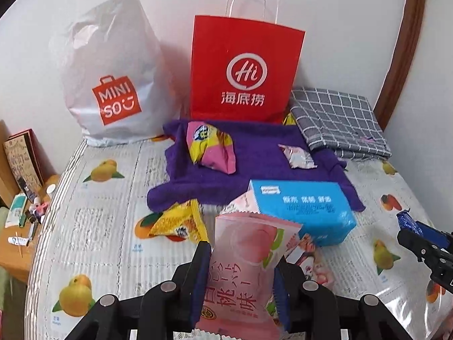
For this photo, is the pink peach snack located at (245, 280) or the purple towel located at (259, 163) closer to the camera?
The pink peach snack
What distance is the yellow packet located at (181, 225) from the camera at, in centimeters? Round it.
24 centimeters
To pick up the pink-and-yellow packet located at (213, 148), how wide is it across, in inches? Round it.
4 inches
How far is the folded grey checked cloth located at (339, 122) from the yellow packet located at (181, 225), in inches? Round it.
19 inches
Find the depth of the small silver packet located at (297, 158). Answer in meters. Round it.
0.40 meters
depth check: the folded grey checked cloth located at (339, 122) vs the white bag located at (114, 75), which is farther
The folded grey checked cloth
